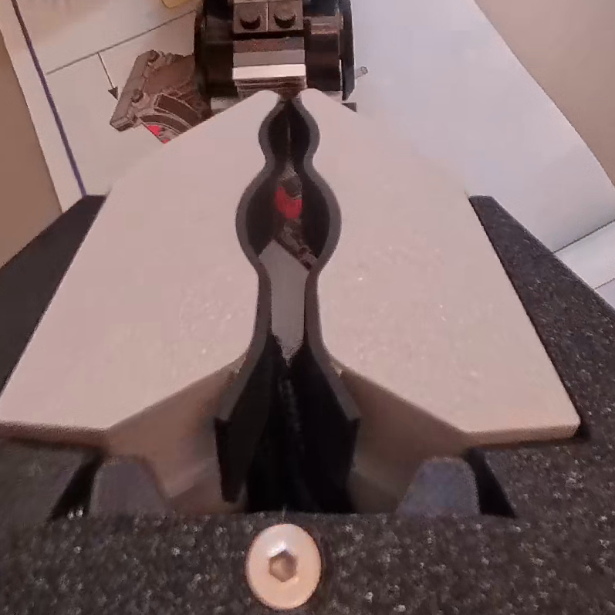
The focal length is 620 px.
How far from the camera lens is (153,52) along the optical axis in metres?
0.163

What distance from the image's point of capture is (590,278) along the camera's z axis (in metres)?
0.154

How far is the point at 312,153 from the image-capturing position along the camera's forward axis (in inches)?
4.03

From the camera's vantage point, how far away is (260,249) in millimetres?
109

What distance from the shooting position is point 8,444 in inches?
2.69
